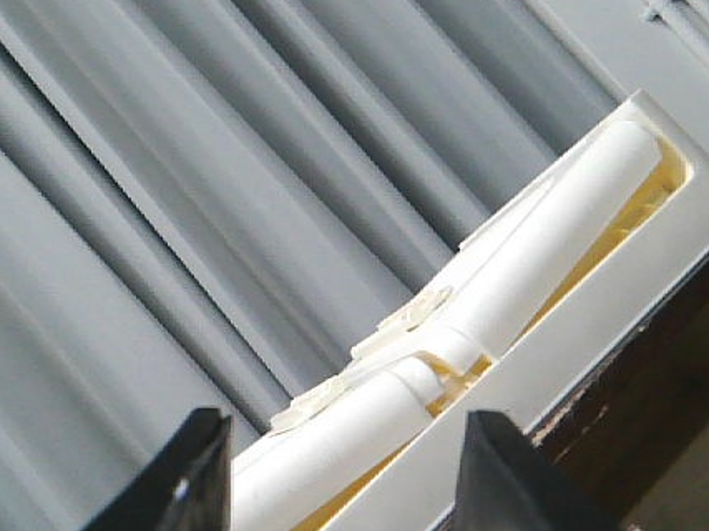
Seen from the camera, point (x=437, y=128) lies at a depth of 100.7 centimetres.
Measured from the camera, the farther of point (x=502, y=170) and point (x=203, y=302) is point (x=502, y=170).
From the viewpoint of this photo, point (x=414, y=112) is 100.7 centimetres away.
